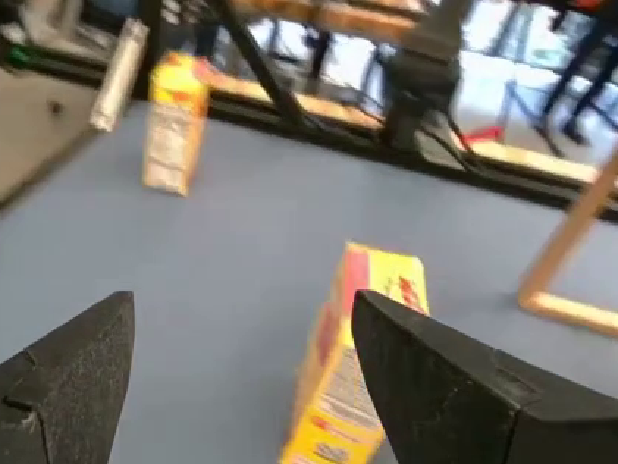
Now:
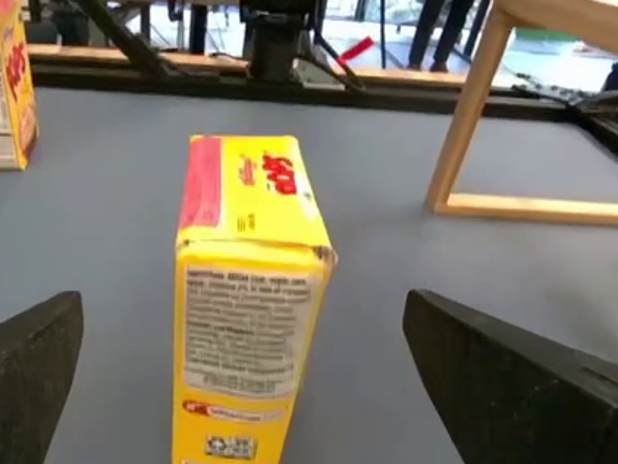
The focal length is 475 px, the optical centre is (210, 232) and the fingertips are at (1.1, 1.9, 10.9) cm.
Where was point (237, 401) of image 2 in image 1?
[346, 426]
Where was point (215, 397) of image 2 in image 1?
[333, 419]
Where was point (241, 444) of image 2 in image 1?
[340, 454]
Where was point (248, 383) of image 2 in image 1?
[357, 417]
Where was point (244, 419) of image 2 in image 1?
[347, 438]
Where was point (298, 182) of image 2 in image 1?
[420, 300]
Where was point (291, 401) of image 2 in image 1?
[378, 435]
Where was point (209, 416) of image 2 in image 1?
[325, 430]
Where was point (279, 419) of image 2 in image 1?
[370, 444]
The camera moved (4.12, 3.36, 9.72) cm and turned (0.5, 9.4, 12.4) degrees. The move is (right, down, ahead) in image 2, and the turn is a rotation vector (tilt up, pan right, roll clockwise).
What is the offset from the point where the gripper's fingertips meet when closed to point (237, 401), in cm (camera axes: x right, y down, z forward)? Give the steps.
In image 1: (346, 426)
Lens distortion: small
With the camera's turn undone = (346, 426) rotated by (-0.5, -9.4, -12.4) degrees = (303, 399)
Parallax in x = 303 − 237 = 66 px
Pixels from centre = 303 − 210 = 93 px
Depth = (focal length × move right − pixels from centre × move ahead) ÷ parallax = (475 × 4.12 − 93 × 9.72) ÷ 66 = (1957 − 903.96) ÷ 66 = 1053.04 ÷ 66 = 16.0 cm
Right of the camera = (x − centre x) × depth ÷ focal length = (237 − 210) × 16.0 ÷ 475 = 0.9 cm
Down from the camera = (y − centre y) × depth ÷ focal length = (401 − 232) × 16.0 ÷ 475 = 5.7 cm
From the fingertips = (right, down, depth) − fingertips = (0.9, 5.7, 16.0) − (1.1, 1.9, 10.9) = (-0.2, 3.8, 5.1) cm
Between the fingers? no
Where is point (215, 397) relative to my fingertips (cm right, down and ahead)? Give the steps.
In image 1: (333, 419)
Lens distortion: small
With the camera's turn undone = (333, 419) rotated by (-0.5, -9.4, -12.4) degrees = (290, 396)
Parallax in x = 290 − 215 = 75 px
Pixels from centre = 290 − 210 = 80 px
Depth = (focal length × move right − pixels from centre × move ahead) ÷ parallax = (475 × 4.12 − 80 × 9.72) ÷ 75 = (1957 − 777.6) ÷ 75 = 1179.4 ÷ 75 = 15.7 cm
Right of the camera = (x − centre x) × depth ÷ focal length = (215 − 210) × 15.7 ÷ 475 = 0.2 cm
Down from the camera = (y − centre y) × depth ÷ focal length = (397 − 232) × 15.7 ÷ 475 = 5.5 cm
From the fingertips = (right, down, depth) − fingertips = (0.2, 5.5, 15.7) − (1.1, 1.9, 10.9) = (-0.9, 3.6, 4.8) cm
Between the fingers? no
